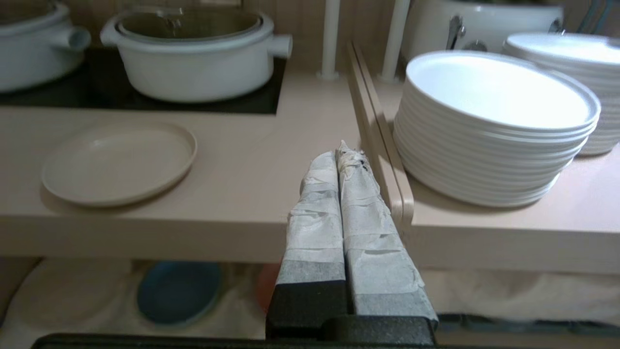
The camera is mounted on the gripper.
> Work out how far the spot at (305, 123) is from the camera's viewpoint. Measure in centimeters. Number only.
56.5
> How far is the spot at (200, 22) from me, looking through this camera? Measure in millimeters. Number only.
742
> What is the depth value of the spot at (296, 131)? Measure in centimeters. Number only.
54.4
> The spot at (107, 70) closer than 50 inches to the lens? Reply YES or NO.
YES
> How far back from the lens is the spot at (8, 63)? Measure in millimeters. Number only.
590
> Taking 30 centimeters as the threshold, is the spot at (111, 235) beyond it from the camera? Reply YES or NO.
YES
